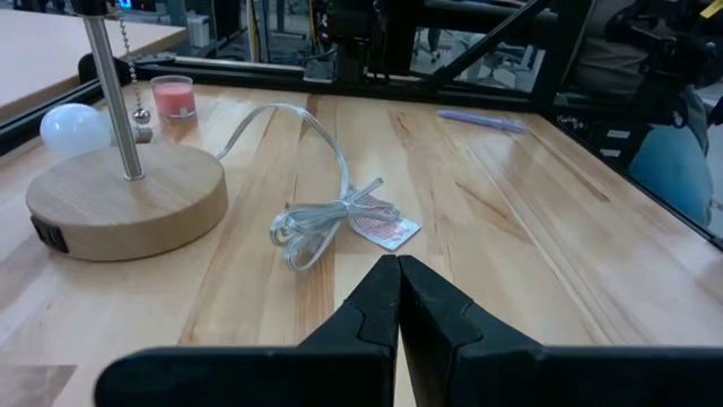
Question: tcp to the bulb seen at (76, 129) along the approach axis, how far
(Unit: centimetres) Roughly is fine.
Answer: around 24 centimetres

